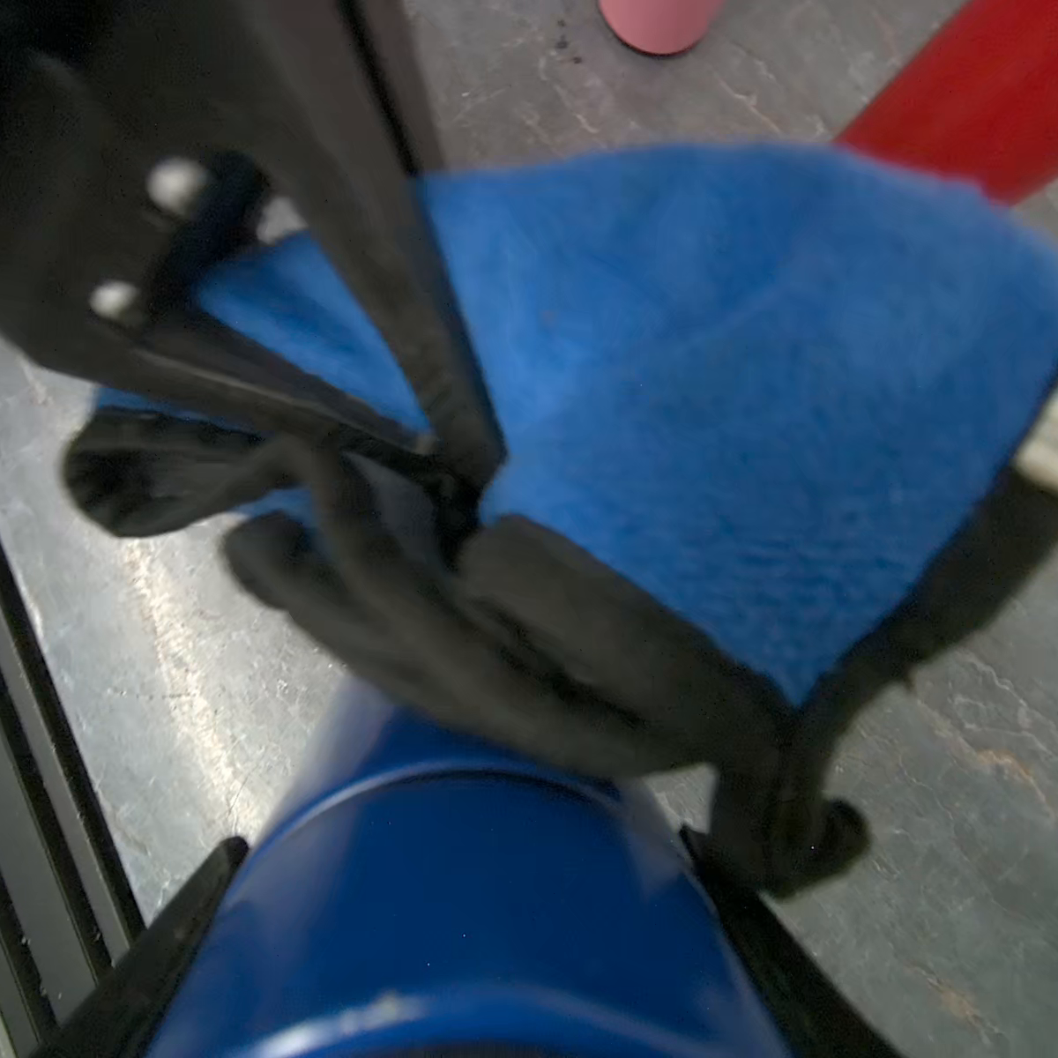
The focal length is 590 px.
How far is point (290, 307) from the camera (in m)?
0.10
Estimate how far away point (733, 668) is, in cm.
6.4
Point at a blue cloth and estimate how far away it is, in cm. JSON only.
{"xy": [776, 336], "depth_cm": 6.8}
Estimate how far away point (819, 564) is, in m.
0.06
